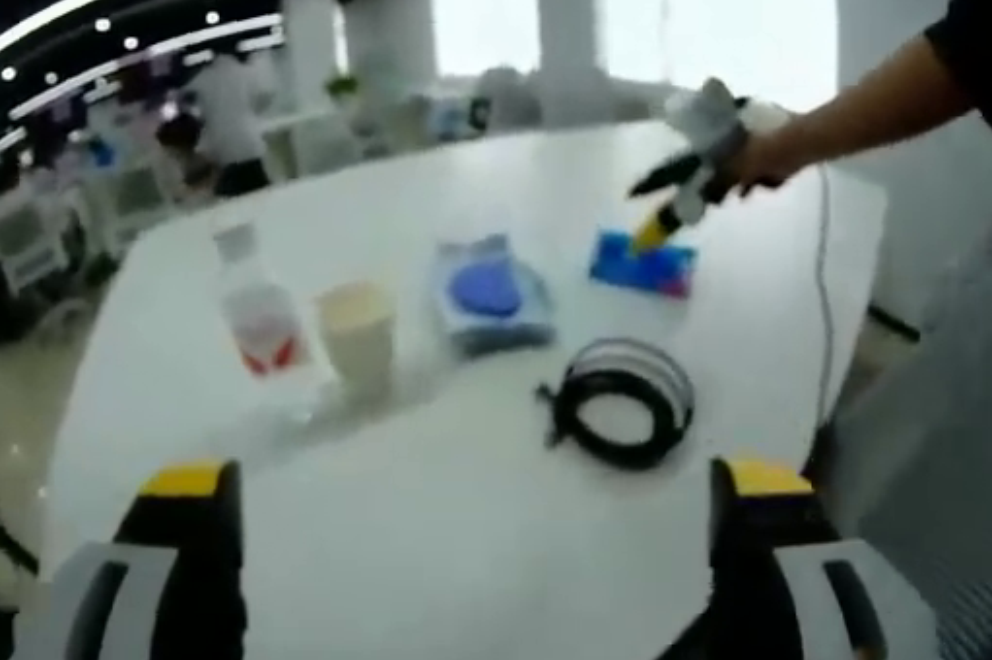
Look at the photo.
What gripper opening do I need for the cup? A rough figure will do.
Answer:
About 2 in across.
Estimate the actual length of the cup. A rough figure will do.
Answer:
I make the cup about 4 in.
